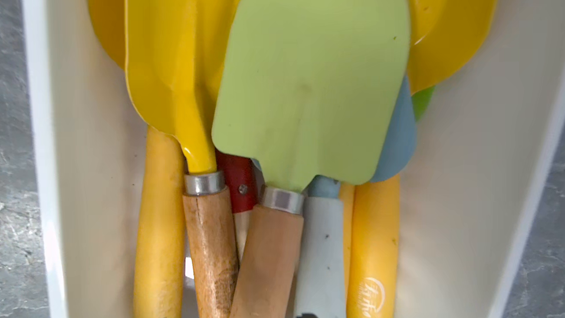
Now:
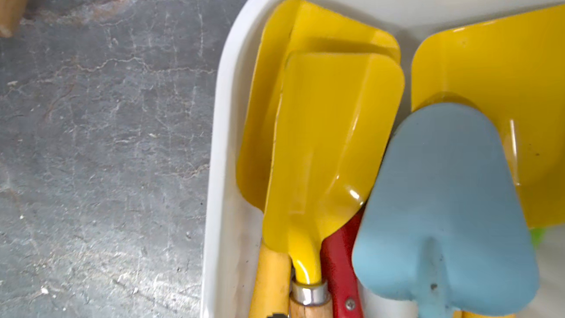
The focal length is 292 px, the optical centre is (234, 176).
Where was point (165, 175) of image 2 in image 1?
[18, 53]
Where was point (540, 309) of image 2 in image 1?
[419, 174]
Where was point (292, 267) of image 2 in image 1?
[182, 156]
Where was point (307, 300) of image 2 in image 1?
[198, 190]
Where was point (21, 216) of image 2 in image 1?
out of view
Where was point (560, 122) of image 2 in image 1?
out of view
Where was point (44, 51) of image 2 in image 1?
out of view
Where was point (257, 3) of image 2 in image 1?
out of view
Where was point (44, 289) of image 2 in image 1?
out of view
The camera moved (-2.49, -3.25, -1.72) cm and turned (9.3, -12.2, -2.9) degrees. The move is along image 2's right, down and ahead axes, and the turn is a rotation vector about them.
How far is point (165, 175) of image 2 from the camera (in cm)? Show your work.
In image 1: (18, 53)
Lens distortion: small, but non-square pixels can throw off triangulation
Estimated depth: about 17.9 cm
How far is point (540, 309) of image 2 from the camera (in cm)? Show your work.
In image 1: (419, 174)
Lens distortion: small, but non-square pixels can throw off triangulation
Estimated depth: about 13.8 cm
